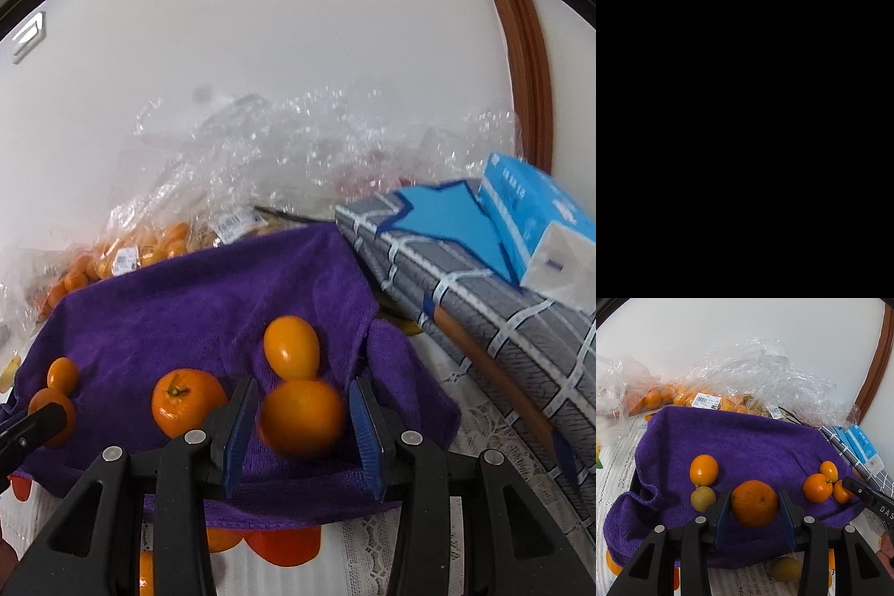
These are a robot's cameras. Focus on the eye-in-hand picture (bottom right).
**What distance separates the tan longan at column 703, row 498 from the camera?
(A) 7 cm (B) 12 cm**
(B) 12 cm

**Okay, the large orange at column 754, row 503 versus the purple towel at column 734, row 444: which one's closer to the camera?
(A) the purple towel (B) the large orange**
(B) the large orange

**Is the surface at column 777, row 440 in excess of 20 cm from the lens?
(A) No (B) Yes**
(B) Yes

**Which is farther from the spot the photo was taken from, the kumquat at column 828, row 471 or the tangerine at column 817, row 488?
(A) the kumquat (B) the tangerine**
(A) the kumquat

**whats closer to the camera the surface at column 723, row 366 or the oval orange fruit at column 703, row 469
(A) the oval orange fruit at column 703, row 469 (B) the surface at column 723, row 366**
(A) the oval orange fruit at column 703, row 469

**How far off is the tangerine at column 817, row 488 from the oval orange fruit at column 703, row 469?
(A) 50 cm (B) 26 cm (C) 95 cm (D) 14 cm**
(D) 14 cm

